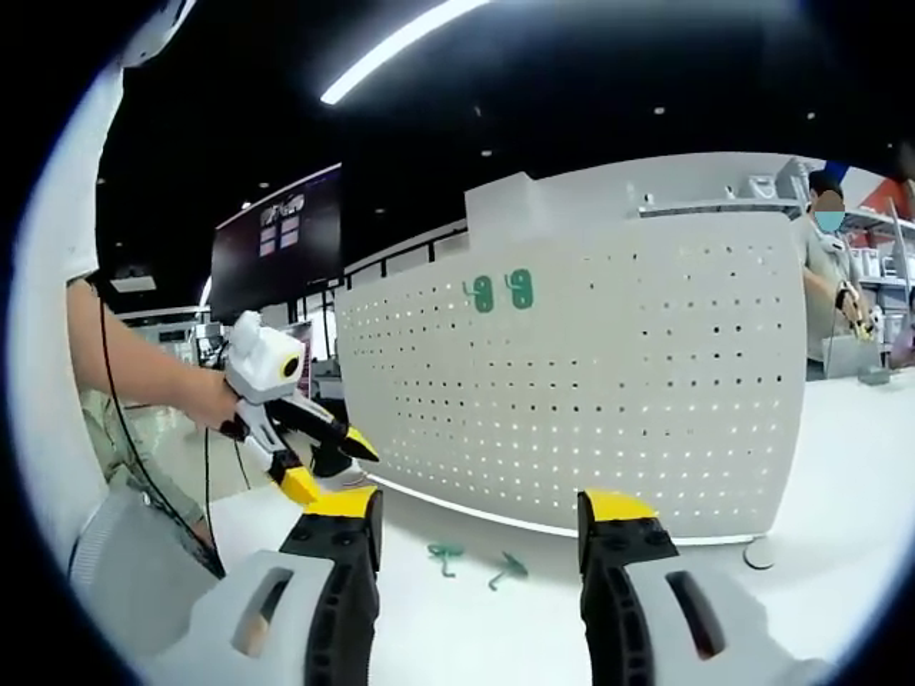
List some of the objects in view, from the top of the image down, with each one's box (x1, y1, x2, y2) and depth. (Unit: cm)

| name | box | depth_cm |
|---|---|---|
| black wall-mounted screen | [209, 164, 343, 320] | 68.5 |
| white pegboard | [337, 214, 805, 537] | 26.0 |
| green plastic hook | [505, 269, 533, 309] | 33.4 |
| green plastic hook | [462, 276, 495, 313] | 36.2 |
| green plastic hook | [427, 543, 465, 577] | 31.9 |
| green plastic hook | [489, 552, 529, 592] | 28.3 |

